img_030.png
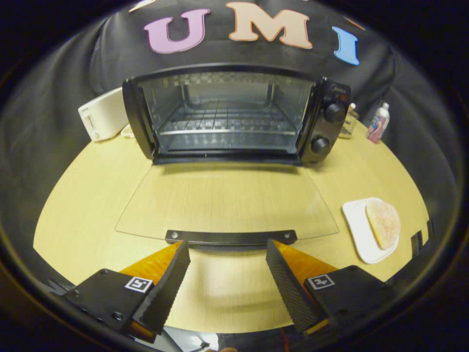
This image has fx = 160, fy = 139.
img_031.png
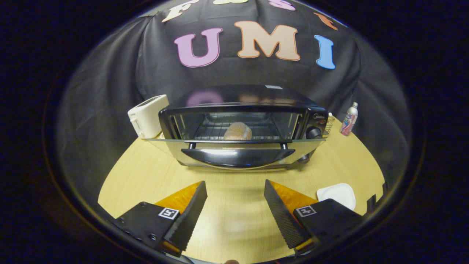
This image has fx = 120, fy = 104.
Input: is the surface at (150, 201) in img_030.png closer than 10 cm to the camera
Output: no
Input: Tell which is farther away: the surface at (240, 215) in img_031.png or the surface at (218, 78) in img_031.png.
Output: the surface at (218, 78) in img_031.png
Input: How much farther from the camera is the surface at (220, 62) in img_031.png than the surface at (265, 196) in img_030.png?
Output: 26.8 cm
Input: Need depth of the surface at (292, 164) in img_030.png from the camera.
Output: 27.4 cm
